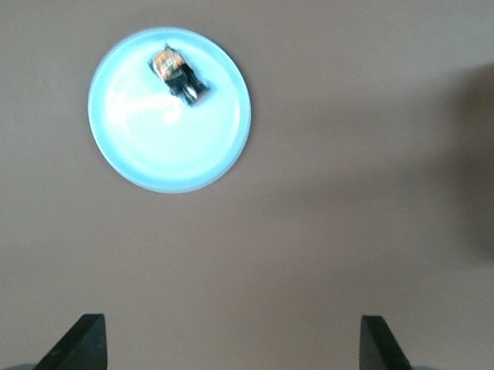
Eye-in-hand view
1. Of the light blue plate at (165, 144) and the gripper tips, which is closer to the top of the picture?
the light blue plate at (165, 144)
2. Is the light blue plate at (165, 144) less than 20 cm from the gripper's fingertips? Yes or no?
no
